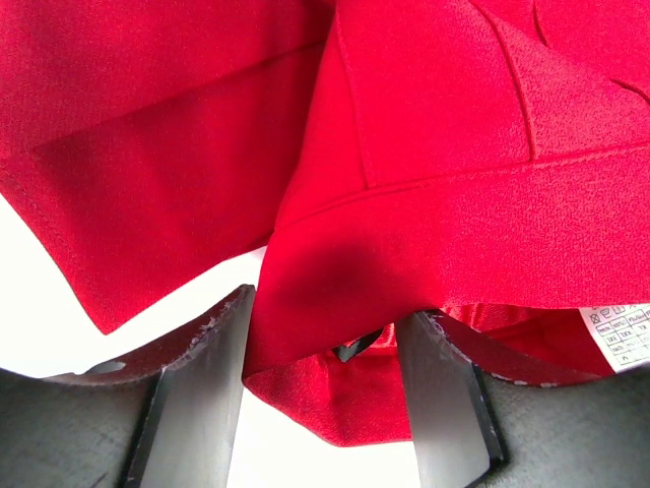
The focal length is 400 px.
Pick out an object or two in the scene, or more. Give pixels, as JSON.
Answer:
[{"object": "white care label", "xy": [620, 330]}]

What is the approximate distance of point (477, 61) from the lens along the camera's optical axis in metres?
0.110

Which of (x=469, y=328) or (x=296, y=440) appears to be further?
(x=296, y=440)

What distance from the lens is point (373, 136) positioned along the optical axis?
113mm

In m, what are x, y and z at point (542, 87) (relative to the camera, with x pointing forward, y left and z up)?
(0.109, -0.063, 0.044)

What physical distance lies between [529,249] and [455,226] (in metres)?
0.022

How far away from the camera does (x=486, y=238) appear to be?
109 mm

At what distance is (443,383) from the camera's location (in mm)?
90

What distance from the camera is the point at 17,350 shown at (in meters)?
0.159

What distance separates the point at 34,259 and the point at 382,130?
0.459 feet

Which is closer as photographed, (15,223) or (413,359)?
(413,359)

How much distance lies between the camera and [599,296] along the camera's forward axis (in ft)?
0.363

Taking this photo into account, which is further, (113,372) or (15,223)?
(15,223)

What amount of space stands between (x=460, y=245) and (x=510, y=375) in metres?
0.047

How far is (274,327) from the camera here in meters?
0.119

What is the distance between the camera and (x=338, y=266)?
11.4 cm

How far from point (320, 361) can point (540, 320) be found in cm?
9.1

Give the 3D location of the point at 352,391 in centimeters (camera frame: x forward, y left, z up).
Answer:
(16.0, -1.3, -6.0)
